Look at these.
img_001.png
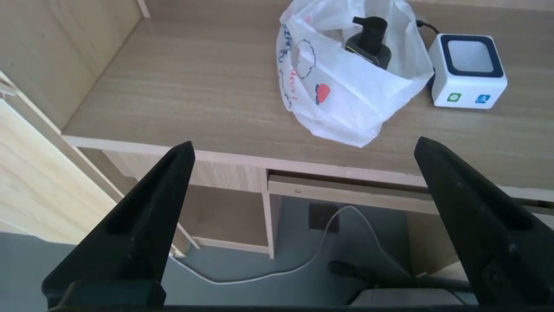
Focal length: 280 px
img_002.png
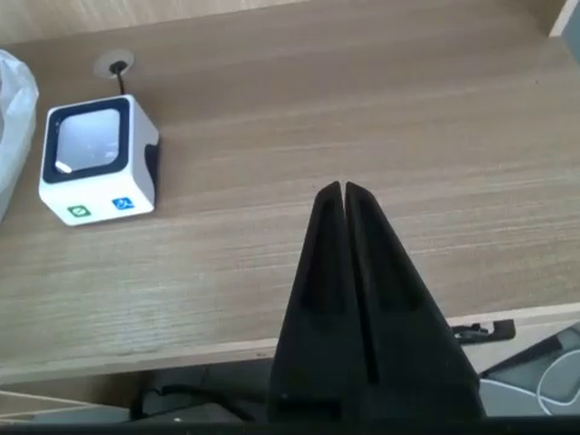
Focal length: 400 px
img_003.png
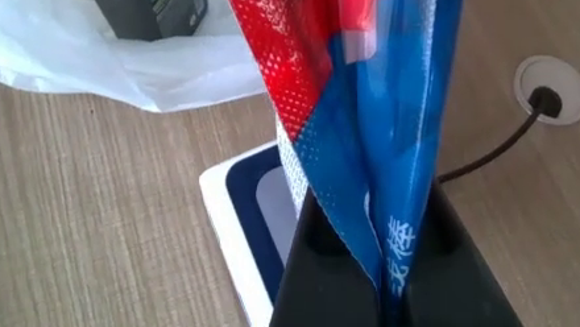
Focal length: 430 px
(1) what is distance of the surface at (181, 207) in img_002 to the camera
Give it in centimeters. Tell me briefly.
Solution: Looks like 41.1 cm.
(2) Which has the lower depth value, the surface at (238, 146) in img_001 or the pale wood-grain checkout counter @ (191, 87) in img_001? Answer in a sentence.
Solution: The surface at (238, 146) in img_001 is nearer.
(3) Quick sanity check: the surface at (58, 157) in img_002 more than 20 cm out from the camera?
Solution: Yes
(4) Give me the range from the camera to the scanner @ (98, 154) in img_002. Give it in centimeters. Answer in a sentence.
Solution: It's roughly 39.5 cm from the lens.
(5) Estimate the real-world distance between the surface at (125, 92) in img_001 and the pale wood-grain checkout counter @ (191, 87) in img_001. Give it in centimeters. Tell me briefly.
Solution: Straight line: 10.9 cm.
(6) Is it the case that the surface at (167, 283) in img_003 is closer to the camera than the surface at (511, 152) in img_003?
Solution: Yes
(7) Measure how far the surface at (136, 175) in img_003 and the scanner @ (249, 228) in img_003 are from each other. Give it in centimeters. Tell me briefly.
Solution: 8.8 cm or so.
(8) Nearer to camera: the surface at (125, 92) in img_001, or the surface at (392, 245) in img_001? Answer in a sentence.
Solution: The surface at (125, 92) in img_001 sits closer.
